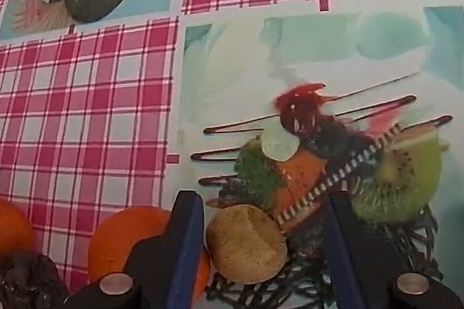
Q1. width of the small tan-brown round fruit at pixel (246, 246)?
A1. 0.023 m.

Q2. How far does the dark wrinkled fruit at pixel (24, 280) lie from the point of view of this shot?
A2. 0.123 m.

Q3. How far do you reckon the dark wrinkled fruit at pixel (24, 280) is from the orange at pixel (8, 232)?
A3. 0.029 m.

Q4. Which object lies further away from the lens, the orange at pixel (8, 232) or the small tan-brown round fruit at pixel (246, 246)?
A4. The orange.

